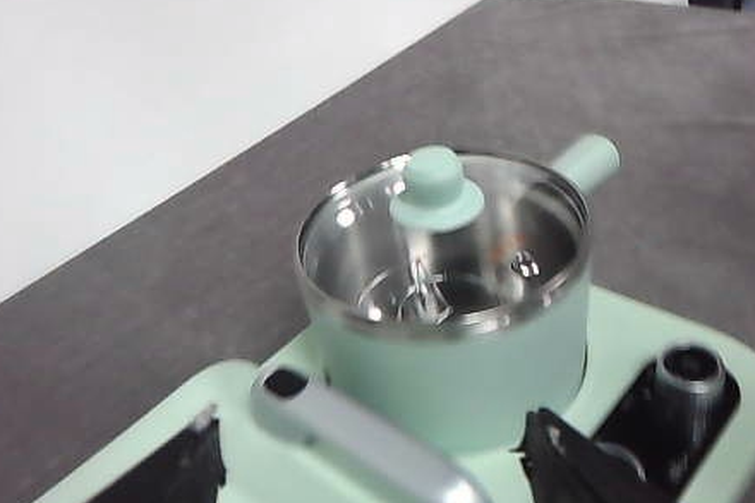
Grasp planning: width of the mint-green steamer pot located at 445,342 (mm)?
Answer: Close to 142 mm.
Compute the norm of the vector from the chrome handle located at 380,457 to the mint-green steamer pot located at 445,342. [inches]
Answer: Estimated: 2.4 in.
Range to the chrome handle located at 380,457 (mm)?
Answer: Its depth is about 329 mm.
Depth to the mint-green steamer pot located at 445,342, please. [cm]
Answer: About 35.6 cm.
